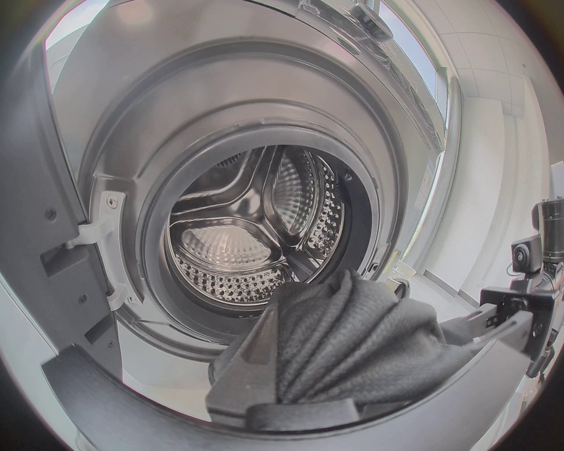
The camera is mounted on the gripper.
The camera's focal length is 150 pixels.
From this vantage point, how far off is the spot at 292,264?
49.7 cm
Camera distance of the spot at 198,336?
17.6 cm
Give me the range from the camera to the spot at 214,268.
44.7 cm
